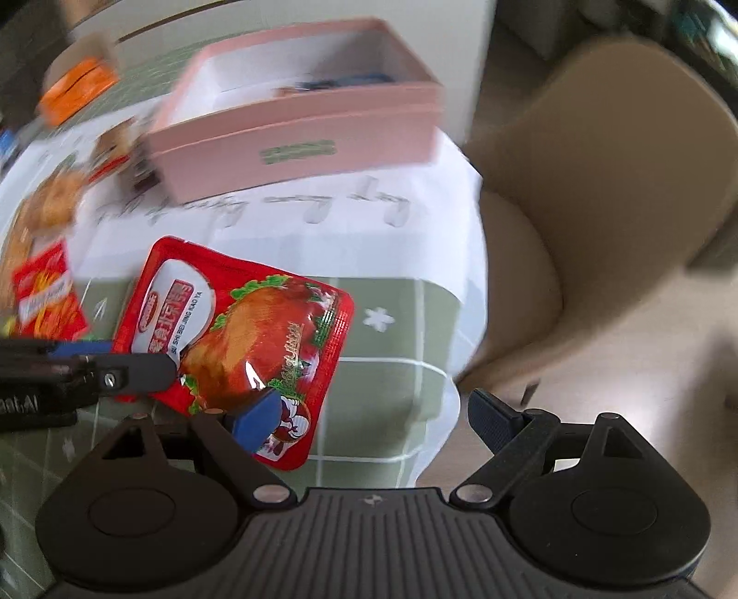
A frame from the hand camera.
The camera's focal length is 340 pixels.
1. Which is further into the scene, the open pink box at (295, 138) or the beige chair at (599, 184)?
beige chair
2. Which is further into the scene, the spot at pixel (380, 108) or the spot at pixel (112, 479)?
spot at pixel (380, 108)
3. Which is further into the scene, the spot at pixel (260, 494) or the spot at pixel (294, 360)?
spot at pixel (294, 360)
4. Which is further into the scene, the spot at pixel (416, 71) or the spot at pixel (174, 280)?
spot at pixel (416, 71)
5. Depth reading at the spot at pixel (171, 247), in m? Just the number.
0.172
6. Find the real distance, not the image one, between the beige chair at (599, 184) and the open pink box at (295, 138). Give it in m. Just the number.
0.470
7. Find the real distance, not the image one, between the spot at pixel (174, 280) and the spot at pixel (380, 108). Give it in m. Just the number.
0.163
